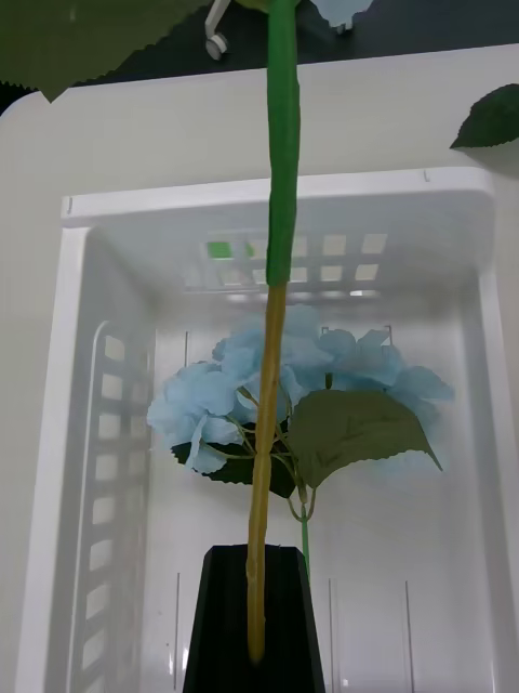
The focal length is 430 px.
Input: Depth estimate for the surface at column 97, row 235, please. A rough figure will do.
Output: 26 centimeters
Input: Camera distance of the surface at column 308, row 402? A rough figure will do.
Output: 22 centimeters
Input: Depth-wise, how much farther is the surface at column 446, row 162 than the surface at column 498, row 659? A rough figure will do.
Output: 9 centimeters
